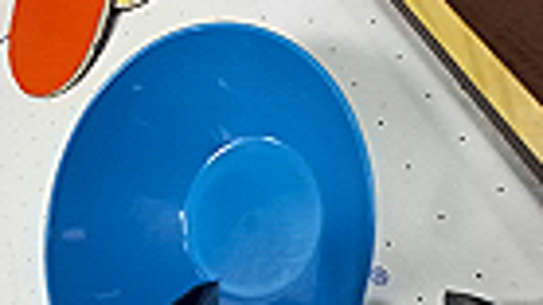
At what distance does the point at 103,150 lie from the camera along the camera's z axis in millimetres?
189

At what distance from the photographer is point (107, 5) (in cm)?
28.4

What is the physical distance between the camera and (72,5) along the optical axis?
1.010ft

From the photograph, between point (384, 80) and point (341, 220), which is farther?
point (384, 80)

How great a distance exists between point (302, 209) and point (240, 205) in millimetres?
39

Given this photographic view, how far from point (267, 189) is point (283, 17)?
105 millimetres

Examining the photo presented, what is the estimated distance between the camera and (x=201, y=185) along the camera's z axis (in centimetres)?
21.4

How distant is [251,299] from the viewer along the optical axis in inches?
7.28

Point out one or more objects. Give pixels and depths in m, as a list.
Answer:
- blue bowl [212, 185]: 0.211 m
- orange-red dish [56, 21]: 0.319 m

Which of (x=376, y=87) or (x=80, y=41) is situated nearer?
(x=376, y=87)

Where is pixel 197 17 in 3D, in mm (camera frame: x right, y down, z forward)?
(-52, -96, 249)

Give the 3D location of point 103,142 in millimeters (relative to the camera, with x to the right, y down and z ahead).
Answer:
(-89, -5, 188)

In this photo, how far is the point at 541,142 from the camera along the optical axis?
0.410ft

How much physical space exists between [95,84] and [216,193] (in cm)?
16.0

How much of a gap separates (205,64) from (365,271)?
0.12m

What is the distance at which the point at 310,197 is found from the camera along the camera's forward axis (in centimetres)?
17.9

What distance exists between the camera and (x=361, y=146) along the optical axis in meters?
0.11

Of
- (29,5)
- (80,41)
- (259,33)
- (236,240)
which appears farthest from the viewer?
(29,5)
